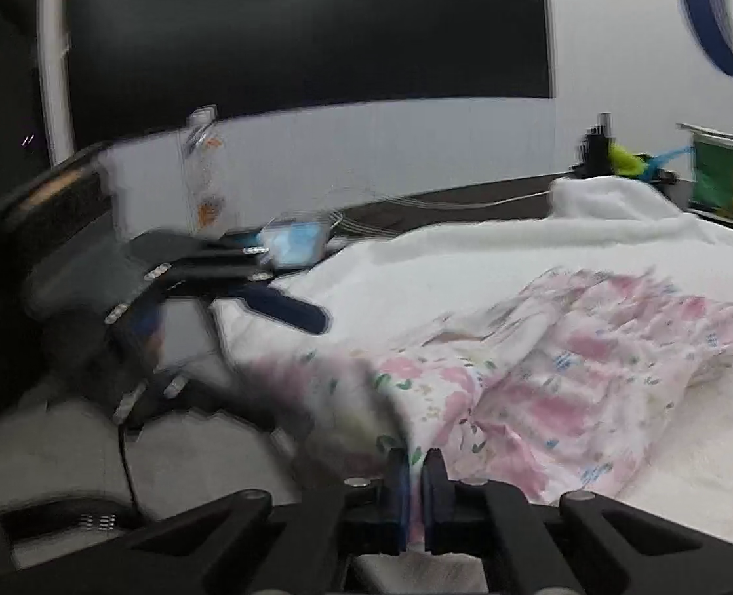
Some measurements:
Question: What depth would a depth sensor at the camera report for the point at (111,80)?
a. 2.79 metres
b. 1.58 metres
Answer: b. 1.58 metres

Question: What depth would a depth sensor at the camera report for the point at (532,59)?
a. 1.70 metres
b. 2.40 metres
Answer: b. 2.40 metres

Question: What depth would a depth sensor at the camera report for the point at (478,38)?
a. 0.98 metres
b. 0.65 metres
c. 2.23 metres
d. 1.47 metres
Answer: c. 2.23 metres

